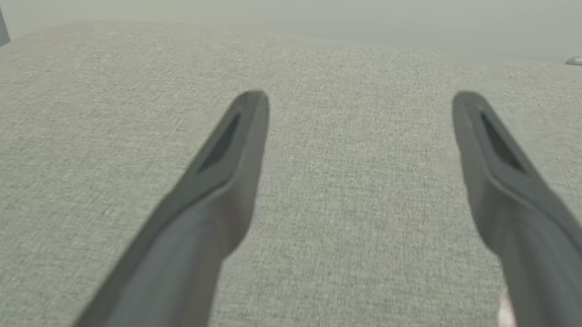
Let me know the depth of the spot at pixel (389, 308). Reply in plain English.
I'd estimate 8.1 inches.

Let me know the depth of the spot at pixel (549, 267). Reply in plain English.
I'd estimate 2.5 inches.

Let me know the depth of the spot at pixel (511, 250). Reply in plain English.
I'd estimate 2.8 inches.

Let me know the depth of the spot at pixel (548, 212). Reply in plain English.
I'd estimate 2.7 inches.

